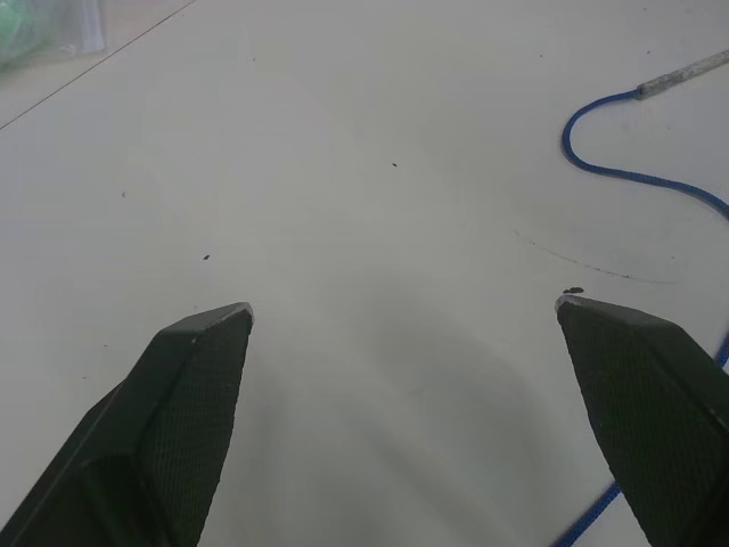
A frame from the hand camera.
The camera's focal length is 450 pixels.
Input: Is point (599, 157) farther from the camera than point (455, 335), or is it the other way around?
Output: Point (599, 157) is farther.
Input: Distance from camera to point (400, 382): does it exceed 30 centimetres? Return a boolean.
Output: False
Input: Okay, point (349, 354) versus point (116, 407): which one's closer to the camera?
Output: It looks like point (116, 407) is nearer.
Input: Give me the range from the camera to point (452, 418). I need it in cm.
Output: That's 13.4 centimetres.
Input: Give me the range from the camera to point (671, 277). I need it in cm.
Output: About 14.8 centimetres.
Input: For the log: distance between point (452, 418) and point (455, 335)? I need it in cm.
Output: About 2.7 centimetres, straight-line.
